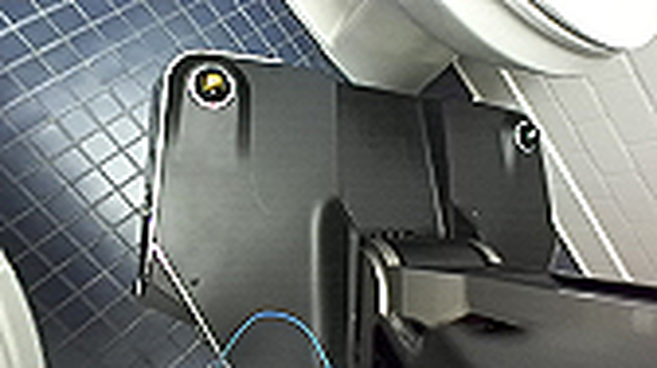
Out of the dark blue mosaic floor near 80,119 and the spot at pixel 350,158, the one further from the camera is the dark blue mosaic floor near 80,119.
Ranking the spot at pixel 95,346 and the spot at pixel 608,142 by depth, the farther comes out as the spot at pixel 608,142.
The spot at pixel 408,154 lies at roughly 57.4 cm from the camera.
